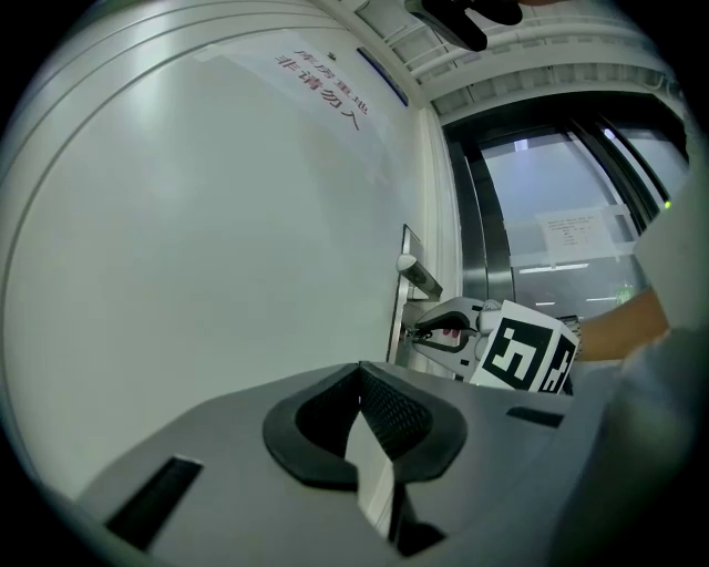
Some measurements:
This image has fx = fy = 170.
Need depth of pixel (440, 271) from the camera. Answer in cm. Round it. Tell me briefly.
It's about 34 centimeters away.

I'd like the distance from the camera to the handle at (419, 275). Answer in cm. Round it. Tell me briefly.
About 18 centimeters.

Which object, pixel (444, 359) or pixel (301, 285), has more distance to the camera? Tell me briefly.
I think pixel (444, 359).

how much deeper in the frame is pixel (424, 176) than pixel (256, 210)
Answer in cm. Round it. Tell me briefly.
Depth difference is 29 centimeters.

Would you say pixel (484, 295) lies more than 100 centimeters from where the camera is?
No.

